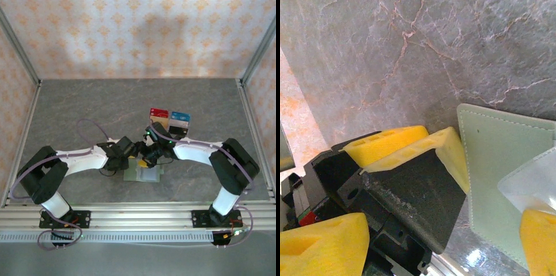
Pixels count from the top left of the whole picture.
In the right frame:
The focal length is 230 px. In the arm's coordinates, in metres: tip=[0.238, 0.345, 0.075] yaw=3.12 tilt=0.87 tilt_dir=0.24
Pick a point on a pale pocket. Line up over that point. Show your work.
Pale pocket: at (541, 172)
Where the gripper would land: (515, 161)
Gap right in the image ≈ 0.014 m
Gap up in the image ≈ 0.003 m
Image right, in the arm's axes = (cos(yaw), sin(yaw)) = (cos(3.12), sin(3.12)) = (-1.000, 0.022)
Image up, in the arm's axes = (-sin(yaw), cos(yaw)) = (-0.022, -1.000)
Move = gap right * image right + gap up * image up = 0.014 * (-1.000, 0.022) + 0.003 * (-0.022, -1.000) = (-0.014, -0.003) m
New position = tip + move = (0.238, 0.345) + (-0.014, -0.003) = (0.224, 0.342) m
Length of the move = sqrt((-0.014)^2 + (-0.003)^2) = 0.014 m
Already lined up (within 0.02 m)? 0.014 < 0.02, so yes
